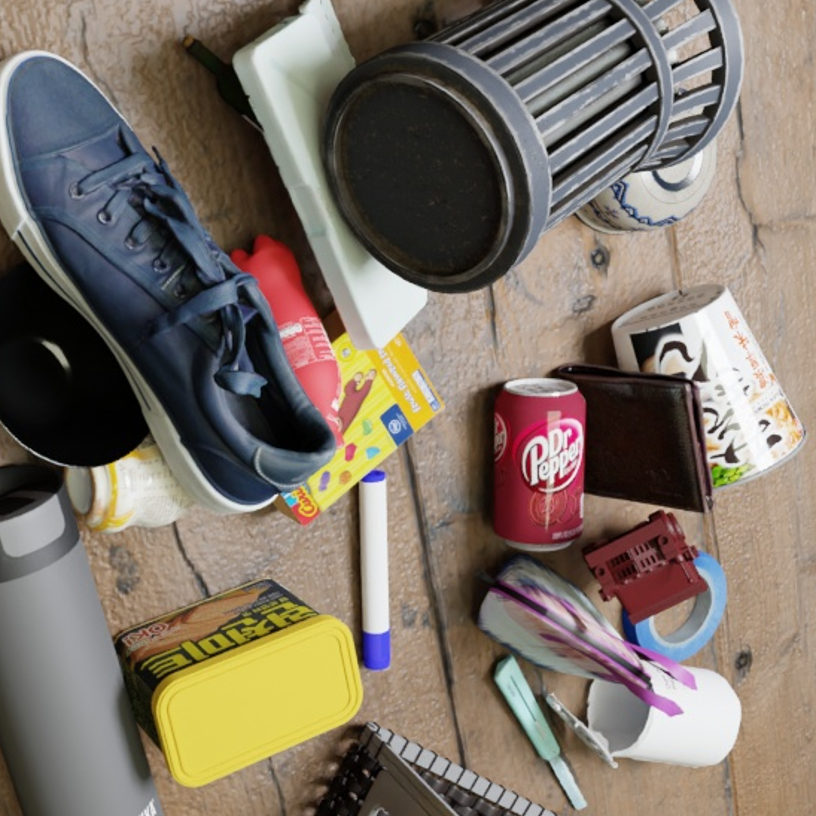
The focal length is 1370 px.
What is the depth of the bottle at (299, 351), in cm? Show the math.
Edges: (236, 249), (342, 441)
True size ≈ 13.5 cm
Size in pixels = √((342 − 236)² + (441 − 249)²) = 219 px
Depth = focal length × true size ÷ size in pixels = 1370 × 13.5 ÷ 219 = 84.5 cm
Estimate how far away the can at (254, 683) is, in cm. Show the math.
Edges: (136, 719), (350, 631)
True size ≈ 14.7 cm
Size in pixels = √((350 − 136)² + (719 − 631)²) = 231 px
Depth = focal length × true size ÷ size in pixels = 1370 × 14.7 ÷ 231 = 87.2 cm
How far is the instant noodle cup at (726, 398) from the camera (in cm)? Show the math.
Edges: (660, 295), (757, 476)
True size ≈ 15.0 cm
Size in pixels = √((757 − 660)² + (476 − 295)²) = 205 px
Depth = focal length × true size ÷ size in pixels = 1370 × 15.0 ÷ 205 = 100.2 cm
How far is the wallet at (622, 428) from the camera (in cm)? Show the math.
Edges: (550, 373), (711, 507)
True size ≈ 14.8 cm
Size in pixels = √((711 − 550)² + (507 − 373)²) = 209 px
Depth = focal length × true size ÷ size in pixels = 1370 × 14.8 ÷ 209 = 97.0 cm
